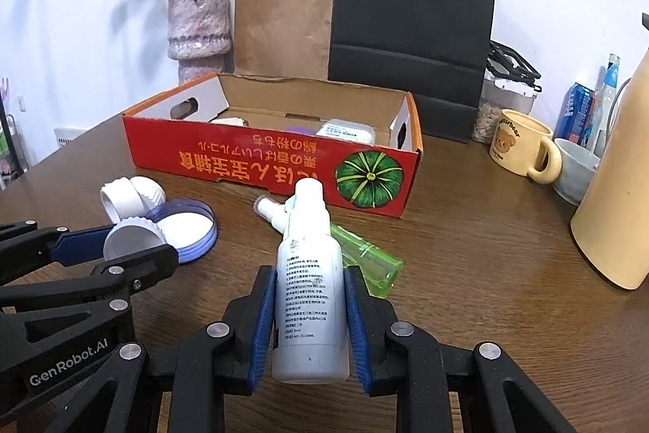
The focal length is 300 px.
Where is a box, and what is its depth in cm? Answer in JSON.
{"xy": [170, 133], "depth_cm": 28.0}
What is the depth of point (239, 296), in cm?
19.1
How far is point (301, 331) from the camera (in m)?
0.095
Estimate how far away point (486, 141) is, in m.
0.446
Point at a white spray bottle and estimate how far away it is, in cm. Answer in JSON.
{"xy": [309, 312], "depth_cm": 9.9}
